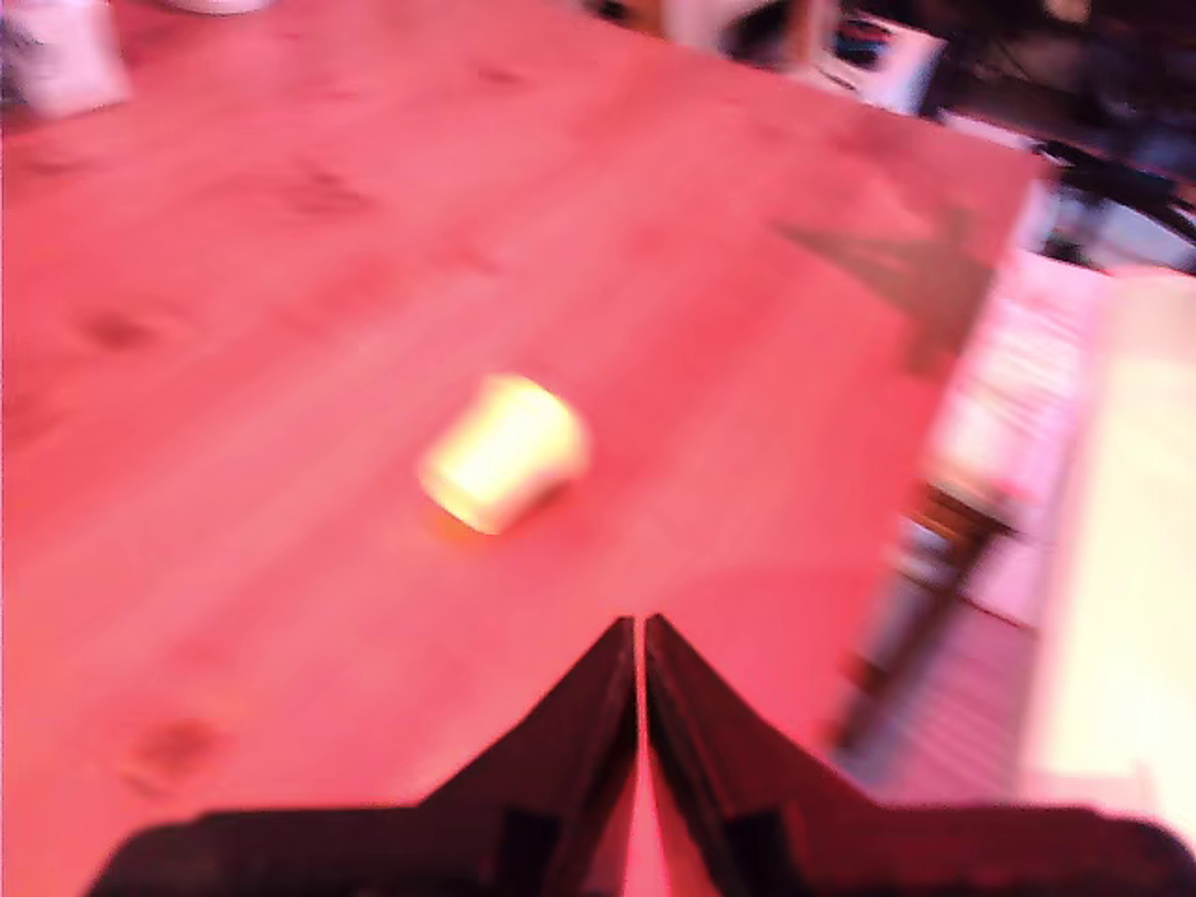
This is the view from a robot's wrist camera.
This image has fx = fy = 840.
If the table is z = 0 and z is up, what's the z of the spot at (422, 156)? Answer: approximately 0 millimeters
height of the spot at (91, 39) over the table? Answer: approximately 36 millimeters
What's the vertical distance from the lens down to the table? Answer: approximately 213 millimeters
